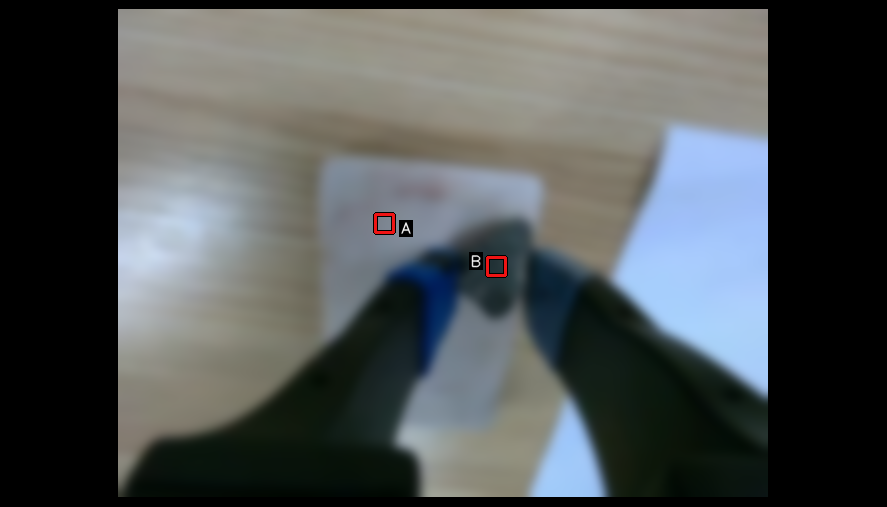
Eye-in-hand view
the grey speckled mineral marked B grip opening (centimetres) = 2
